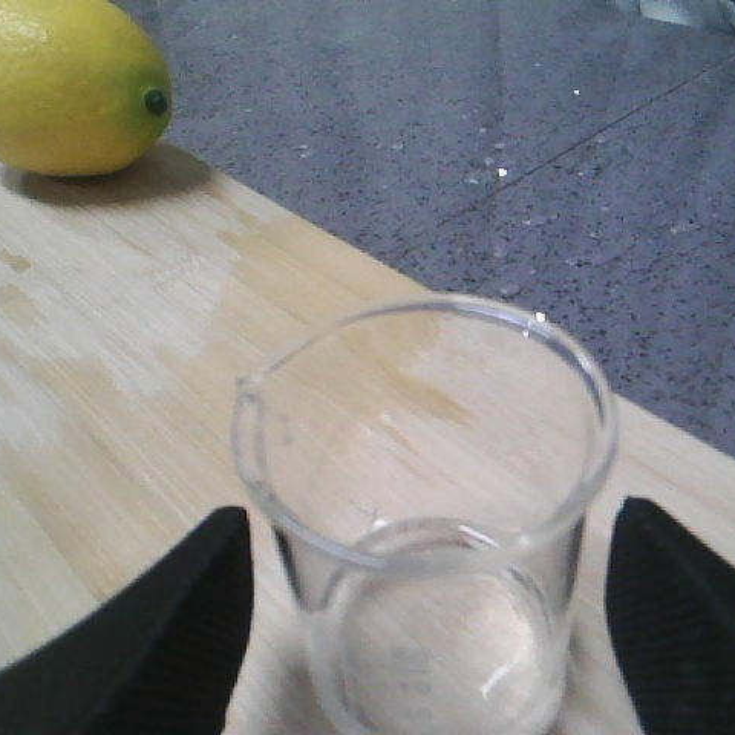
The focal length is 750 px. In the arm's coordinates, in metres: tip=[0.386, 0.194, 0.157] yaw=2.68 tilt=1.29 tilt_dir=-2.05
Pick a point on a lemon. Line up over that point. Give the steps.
Lemon: at (57, 84)
Spot straight below the gripper: (441, 643)
Error right in the picture: about -0.114 m
Error up in the picture: about 0.161 m
Picture right, in the arm's axes = (cos(yaw), sin(yaw)) = (cos(2.68), sin(2.68)) = (-0.895, 0.445)
Picture up, in the arm's axes = (-sin(yaw), cos(yaw)) = (-0.445, -0.895)
Move = error right * picture right + error up * picture up = -0.114 * (-0.895, 0.445) + 0.161 * (-0.445, -0.895) = (0.030, -0.195) m
Target = tip + move = (0.386, 0.194) + (0.030, -0.195) = (0.416, -0.001) m
Distance to move = sqrt(0.030^2 + (-0.195)^2) = 0.197 m
Lined up before the move (within 0.02 m)? 0.197 >= 0.02, so no
